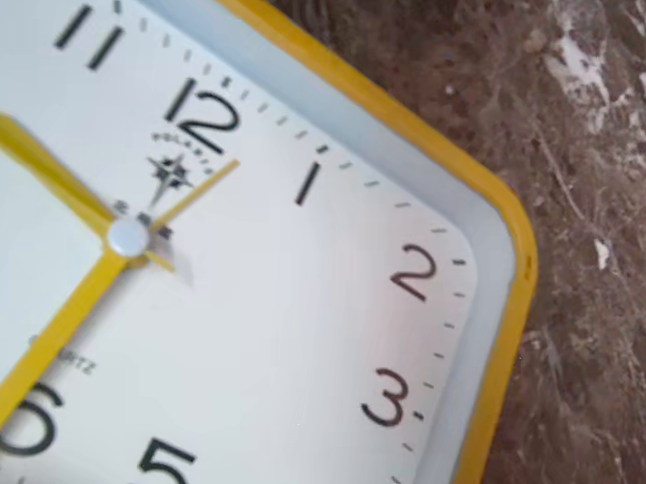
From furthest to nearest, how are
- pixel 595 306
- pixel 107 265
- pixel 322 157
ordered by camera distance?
pixel 595 306 → pixel 322 157 → pixel 107 265

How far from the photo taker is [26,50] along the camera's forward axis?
0.465 feet

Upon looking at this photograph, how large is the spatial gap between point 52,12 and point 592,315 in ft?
0.532

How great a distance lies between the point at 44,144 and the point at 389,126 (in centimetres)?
7.8

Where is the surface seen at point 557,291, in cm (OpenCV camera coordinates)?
(7.4, 1.5, 18.1)

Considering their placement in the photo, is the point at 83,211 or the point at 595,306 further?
the point at 595,306

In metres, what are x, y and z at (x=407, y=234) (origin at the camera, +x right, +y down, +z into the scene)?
(0.024, -0.001, 0.163)

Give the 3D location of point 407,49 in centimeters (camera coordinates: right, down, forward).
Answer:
(2.7, -5.3, 18.7)

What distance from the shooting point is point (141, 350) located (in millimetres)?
130

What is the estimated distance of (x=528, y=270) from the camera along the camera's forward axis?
0.166 meters

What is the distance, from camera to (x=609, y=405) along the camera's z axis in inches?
6.93

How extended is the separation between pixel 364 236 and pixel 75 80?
0.233 ft

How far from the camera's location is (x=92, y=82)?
0.144 m

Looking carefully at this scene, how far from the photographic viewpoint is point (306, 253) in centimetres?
15.0

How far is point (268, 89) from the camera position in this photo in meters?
0.160

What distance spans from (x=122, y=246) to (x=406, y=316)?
0.068 metres

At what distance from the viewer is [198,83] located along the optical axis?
0.154m

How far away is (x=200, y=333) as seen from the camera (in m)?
0.135

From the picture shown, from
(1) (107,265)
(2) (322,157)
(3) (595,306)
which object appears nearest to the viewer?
(1) (107,265)

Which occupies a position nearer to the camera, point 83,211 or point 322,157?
point 83,211

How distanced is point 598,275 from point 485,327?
56 mm

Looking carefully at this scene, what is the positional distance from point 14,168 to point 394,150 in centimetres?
8.5

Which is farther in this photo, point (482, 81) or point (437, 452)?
point (482, 81)
